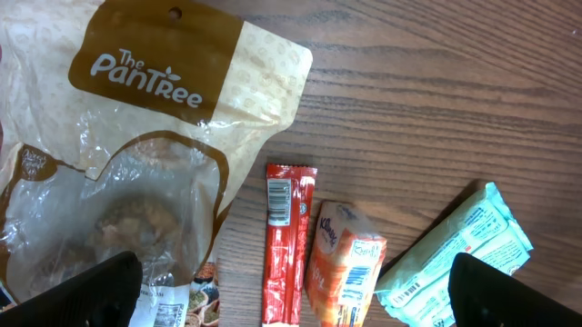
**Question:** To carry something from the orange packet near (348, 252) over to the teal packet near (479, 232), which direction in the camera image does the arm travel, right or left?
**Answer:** right

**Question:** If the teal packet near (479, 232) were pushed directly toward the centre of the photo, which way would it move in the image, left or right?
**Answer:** left

